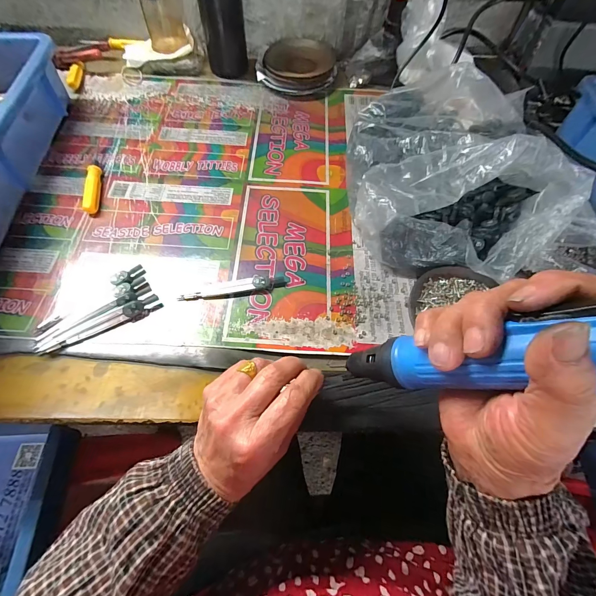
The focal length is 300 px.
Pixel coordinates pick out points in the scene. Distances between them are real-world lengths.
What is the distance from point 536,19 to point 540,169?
1.178 ft

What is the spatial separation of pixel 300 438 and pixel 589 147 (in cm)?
84.9

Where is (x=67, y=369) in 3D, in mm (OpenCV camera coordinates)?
(-215, 67, 282)

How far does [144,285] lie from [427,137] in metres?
0.381

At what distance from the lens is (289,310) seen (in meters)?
0.320

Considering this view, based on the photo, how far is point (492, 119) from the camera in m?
0.405

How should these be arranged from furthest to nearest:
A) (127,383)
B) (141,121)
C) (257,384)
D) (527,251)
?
(141,121), (527,251), (127,383), (257,384)

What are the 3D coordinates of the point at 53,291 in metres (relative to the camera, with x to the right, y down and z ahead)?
(-0.255, -0.007, 0.315)

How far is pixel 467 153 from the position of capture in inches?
13.32

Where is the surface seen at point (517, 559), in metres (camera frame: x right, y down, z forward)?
(0.123, 0.147, 0.170)

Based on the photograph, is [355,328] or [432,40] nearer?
[355,328]

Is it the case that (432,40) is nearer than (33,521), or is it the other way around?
(33,521)

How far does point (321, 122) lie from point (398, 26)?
194 millimetres

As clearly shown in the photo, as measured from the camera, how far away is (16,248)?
341 mm

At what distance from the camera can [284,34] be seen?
52.8cm

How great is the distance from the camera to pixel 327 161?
0.428m

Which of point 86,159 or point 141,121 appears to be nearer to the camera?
point 86,159

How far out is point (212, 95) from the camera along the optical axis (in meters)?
0.486

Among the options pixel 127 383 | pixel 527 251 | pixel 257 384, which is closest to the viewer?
pixel 257 384

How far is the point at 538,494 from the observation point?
0.518 ft

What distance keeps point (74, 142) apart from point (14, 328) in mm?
277

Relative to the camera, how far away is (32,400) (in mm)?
269
